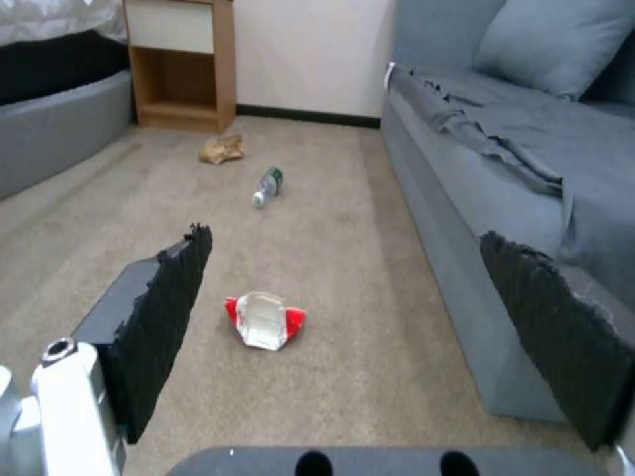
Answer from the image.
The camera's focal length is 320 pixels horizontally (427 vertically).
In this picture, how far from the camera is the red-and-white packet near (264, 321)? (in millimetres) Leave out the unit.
613
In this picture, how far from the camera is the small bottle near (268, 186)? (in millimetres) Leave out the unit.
1055
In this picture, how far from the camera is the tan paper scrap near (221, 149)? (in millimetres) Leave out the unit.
1283
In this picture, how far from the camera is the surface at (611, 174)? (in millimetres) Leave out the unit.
457
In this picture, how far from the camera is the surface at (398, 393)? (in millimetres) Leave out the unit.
574
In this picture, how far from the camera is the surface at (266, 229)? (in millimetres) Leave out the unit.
940
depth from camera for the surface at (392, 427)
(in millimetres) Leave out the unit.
524
